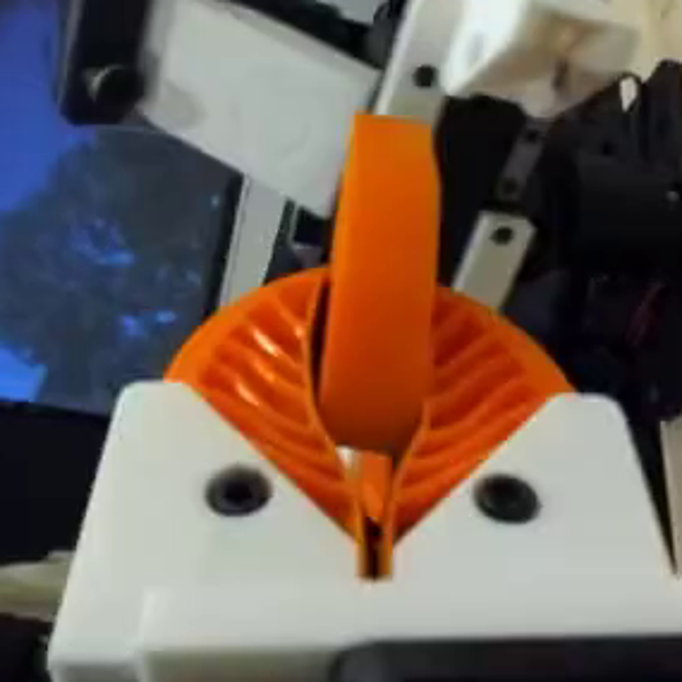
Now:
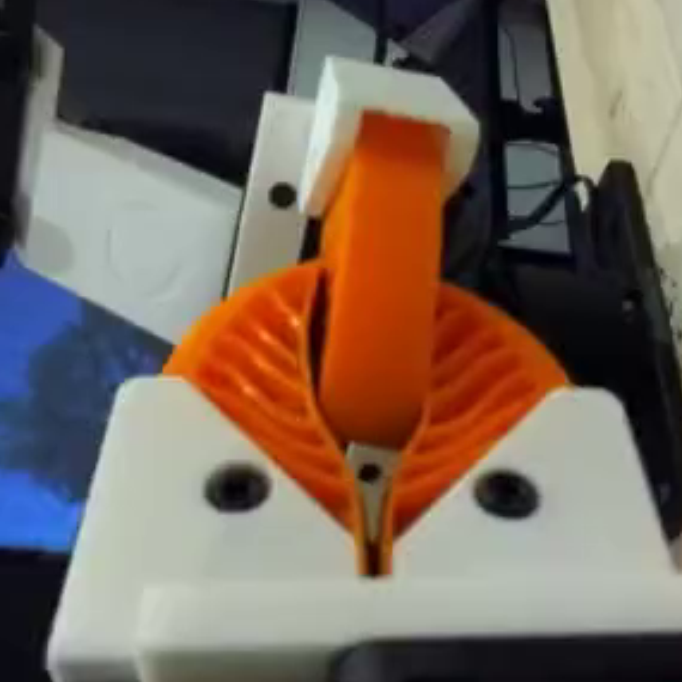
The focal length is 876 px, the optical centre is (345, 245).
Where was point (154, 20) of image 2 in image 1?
out of view
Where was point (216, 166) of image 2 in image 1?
[330, 42]
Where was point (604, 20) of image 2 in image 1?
out of view
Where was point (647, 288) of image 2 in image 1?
out of view
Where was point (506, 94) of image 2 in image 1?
out of view
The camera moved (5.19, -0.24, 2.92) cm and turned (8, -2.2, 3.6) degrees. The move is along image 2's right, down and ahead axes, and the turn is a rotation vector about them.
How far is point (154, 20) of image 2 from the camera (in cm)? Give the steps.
In image 1: out of view, so can't triangulate
Depth by eye ≈ 280.9 cm
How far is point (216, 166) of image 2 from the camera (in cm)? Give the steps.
In image 1: (330, 42)
Lens distortion: small
With the camera's turn undone = (330, 42) rotated by (-8, 2.2, -3.6) degrees = (355, 168)
Parallax in x = 355 - 216 = 139 px
Pixels from centre = 355 - 345 = 10 px
Depth = (focal length · move right - pixels from centre · move ahead) / parallax = (876 · 5.19 - 10 · 2.92) / 139 = (4546.44 - 29.2) / 139 = 4517.24 / 139 = 32.5 cm
